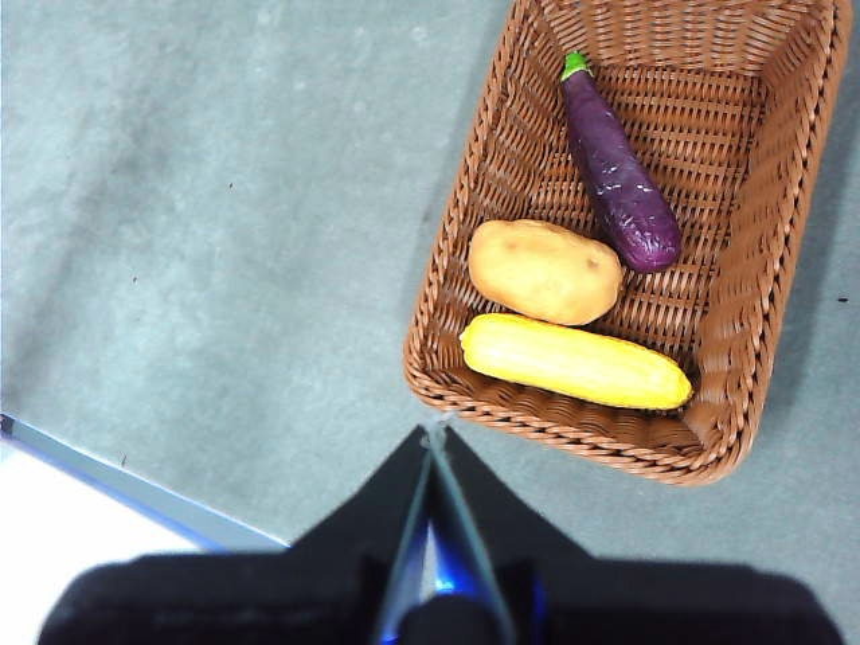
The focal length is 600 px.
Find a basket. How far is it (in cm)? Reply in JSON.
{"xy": [753, 268], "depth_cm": 32.0}
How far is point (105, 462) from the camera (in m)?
0.499
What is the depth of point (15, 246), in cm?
59.5
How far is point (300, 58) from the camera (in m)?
0.530
